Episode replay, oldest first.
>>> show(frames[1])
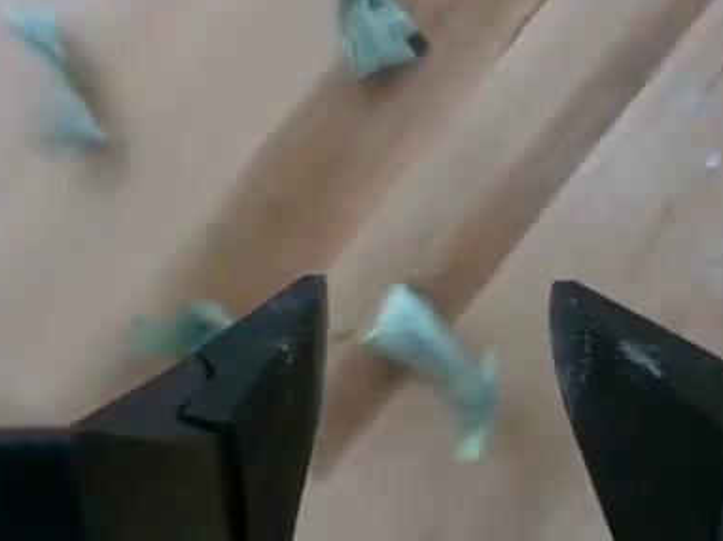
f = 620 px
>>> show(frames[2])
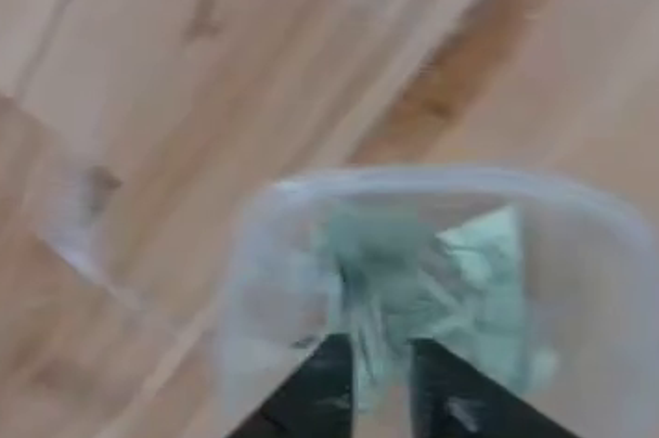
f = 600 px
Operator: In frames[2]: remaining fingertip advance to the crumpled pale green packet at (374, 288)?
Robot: I'd say 5.6 cm.
